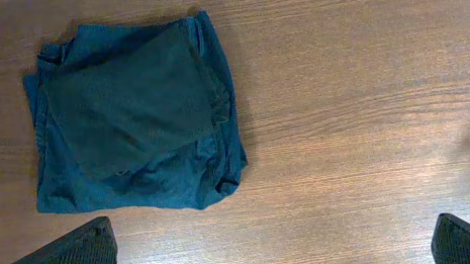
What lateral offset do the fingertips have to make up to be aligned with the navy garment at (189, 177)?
Left by 11.4cm

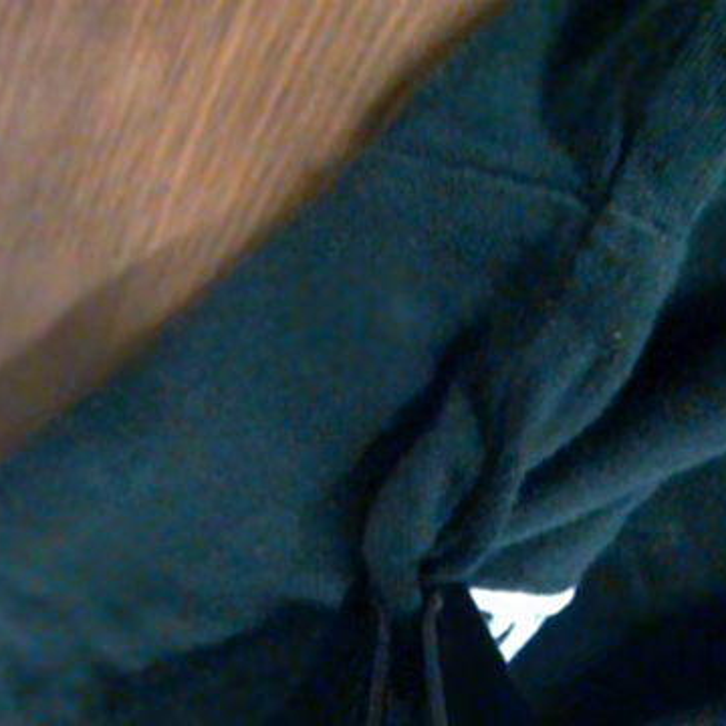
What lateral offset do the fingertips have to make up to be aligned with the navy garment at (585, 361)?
Right by 2.6cm

